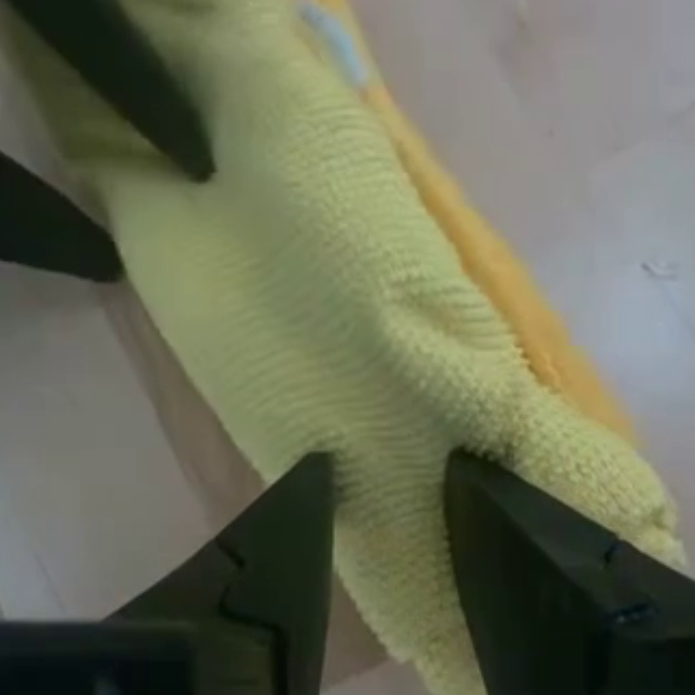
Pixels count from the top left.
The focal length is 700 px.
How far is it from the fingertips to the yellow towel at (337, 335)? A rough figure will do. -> About 2 centimetres
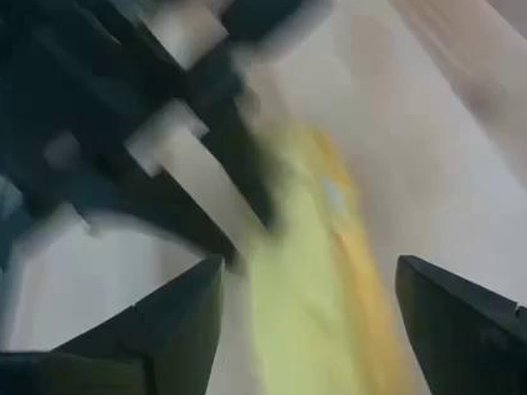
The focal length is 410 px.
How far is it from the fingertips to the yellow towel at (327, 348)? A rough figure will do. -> About 7 centimetres
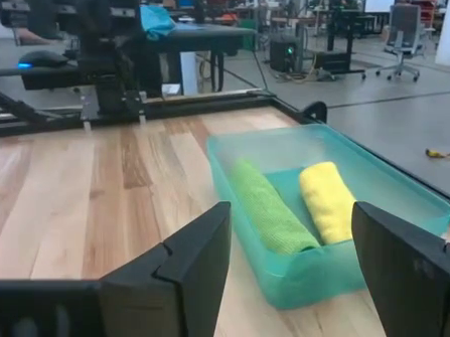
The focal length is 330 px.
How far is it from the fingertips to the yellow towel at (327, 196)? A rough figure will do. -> About 28 centimetres
